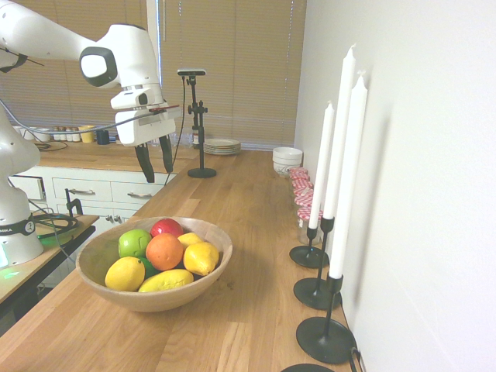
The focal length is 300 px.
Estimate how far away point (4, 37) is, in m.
0.736
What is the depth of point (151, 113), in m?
0.748
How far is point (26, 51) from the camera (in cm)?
75.5
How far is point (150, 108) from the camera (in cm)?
72.8
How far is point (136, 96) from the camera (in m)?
0.670
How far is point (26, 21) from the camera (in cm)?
72.3
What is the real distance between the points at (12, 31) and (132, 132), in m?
0.399
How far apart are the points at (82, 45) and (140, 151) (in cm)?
35.7
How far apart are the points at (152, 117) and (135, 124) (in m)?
0.085
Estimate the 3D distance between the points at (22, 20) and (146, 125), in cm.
38.4
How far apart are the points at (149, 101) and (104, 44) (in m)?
0.160
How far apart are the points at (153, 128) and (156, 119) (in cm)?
3.1
